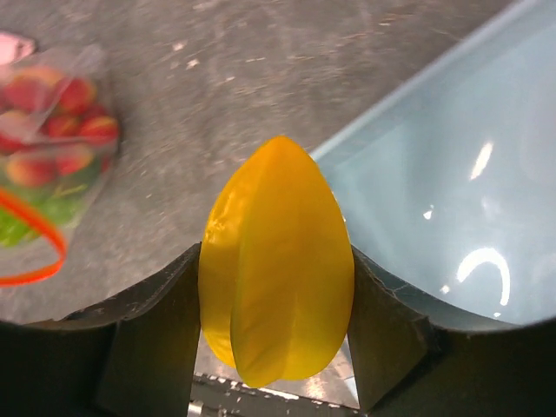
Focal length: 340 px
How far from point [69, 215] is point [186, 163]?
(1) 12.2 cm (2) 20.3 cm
(1)
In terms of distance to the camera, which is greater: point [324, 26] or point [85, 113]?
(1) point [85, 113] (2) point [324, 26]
(1)
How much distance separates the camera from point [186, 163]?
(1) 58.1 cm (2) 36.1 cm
(2)
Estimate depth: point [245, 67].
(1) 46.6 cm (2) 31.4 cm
(2)
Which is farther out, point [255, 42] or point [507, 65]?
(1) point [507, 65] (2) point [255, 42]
(2)
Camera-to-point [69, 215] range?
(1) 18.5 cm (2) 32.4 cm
(2)
